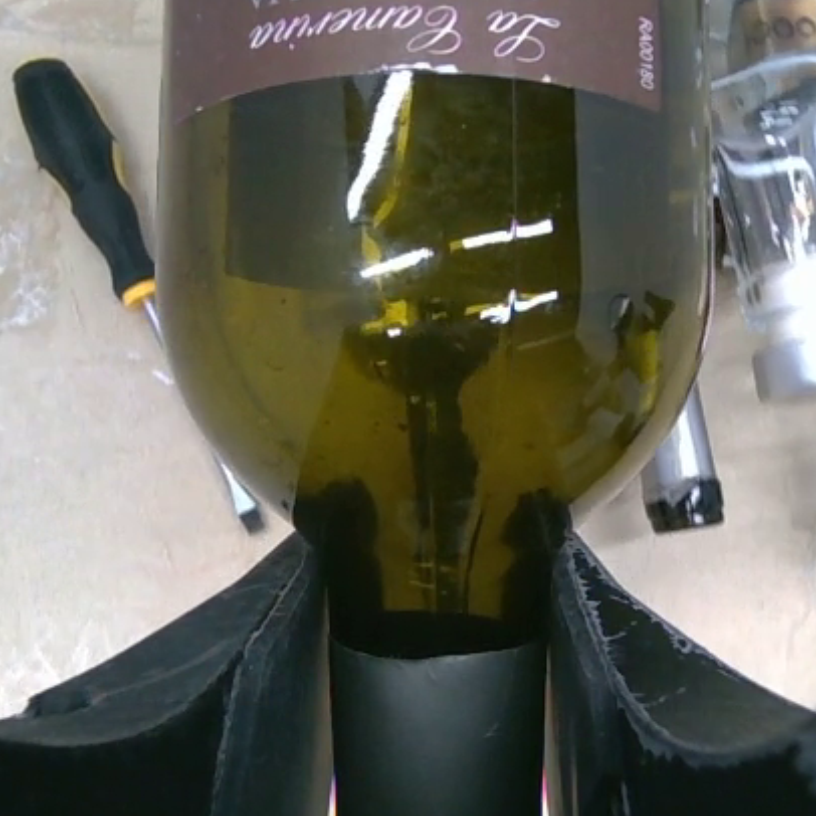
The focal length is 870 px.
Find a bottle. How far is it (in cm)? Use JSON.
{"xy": [433, 113], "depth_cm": 8.6}
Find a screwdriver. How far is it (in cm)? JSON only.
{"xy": [79, 153], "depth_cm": 32.6}
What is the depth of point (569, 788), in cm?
9.1
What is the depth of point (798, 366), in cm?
21.8
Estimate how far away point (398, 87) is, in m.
0.086
